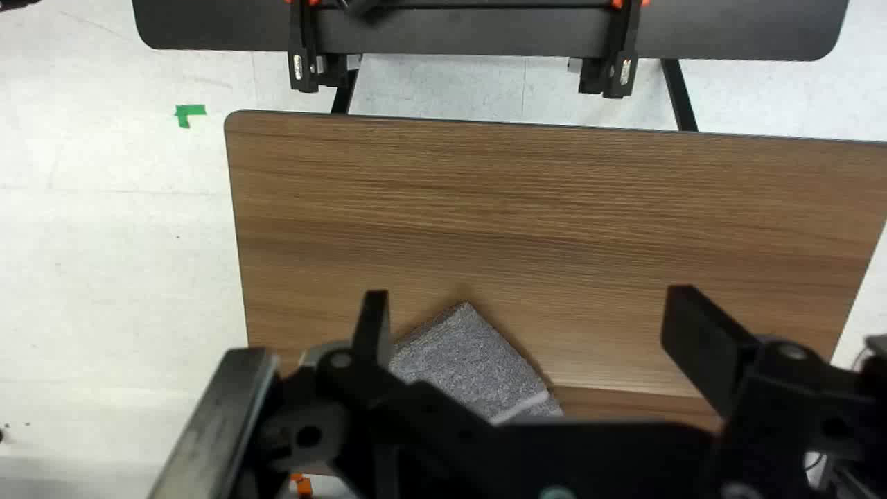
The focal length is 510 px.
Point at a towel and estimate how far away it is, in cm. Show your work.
Pixel: (471, 361)
Endpoints: (410, 328), (554, 397)
Apparent size = √((554 − 410)² + (397 − 328)²) = 160 px
Actual size ≈ 17.7 cm
Depth = focal length × actual size ÷ apparent size = 510 × 17.7 ÷ 160 = 56.4 cm
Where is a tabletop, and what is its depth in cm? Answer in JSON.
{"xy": [554, 208], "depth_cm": 49.0}
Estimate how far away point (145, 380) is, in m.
1.47
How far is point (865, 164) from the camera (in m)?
0.45
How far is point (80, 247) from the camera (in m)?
1.30
